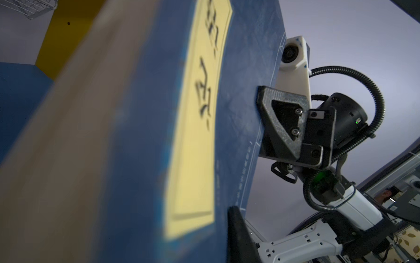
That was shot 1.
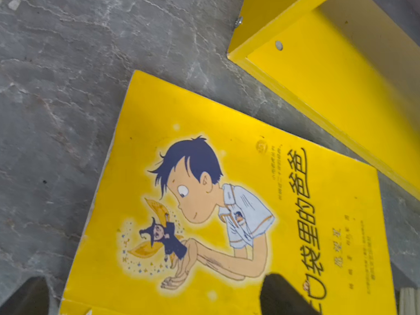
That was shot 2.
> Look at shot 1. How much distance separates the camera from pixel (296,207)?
Somewhere near 662 mm.
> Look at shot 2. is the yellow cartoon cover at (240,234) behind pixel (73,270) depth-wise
yes
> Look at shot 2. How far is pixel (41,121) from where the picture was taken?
Roughly 155 mm.
